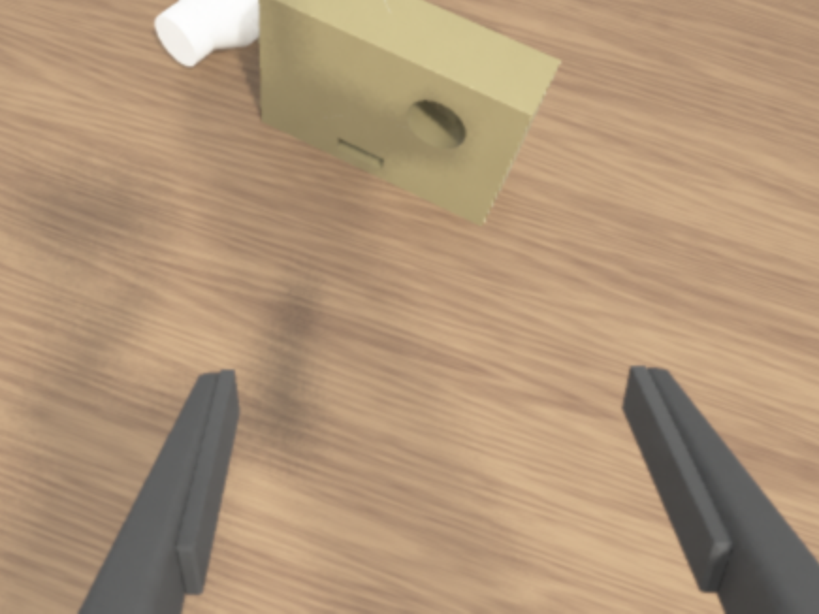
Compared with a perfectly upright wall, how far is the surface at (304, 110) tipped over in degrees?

0

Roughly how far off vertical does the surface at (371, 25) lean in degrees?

90

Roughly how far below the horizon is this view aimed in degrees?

63

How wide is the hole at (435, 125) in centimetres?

3

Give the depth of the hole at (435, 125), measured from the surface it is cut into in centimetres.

2

